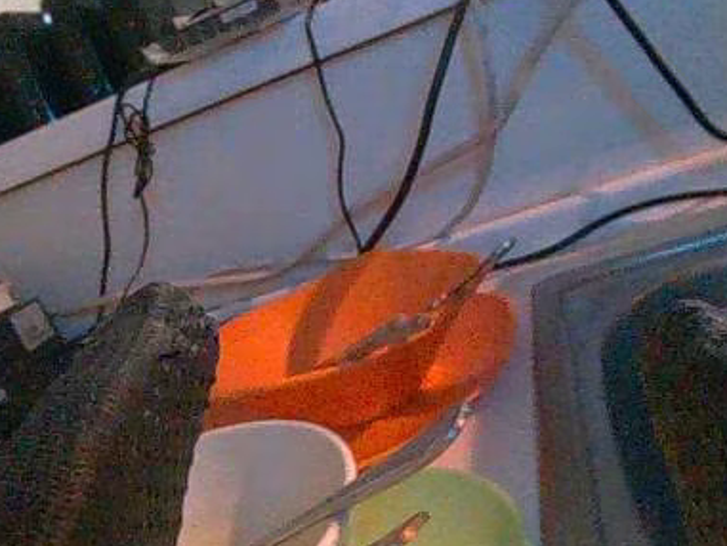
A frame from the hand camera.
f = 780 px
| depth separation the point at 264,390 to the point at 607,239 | 18.9 centimeters |
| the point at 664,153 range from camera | 56.2 centimeters |
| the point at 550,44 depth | 54.9 centimeters |
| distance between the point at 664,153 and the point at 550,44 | 11.7 centimeters |
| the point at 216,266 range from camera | 65.0 centimeters |
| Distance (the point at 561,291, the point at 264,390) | 23.1 centimeters |
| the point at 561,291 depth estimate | 51.3 centimeters |
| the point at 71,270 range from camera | 68.8 centimeters |
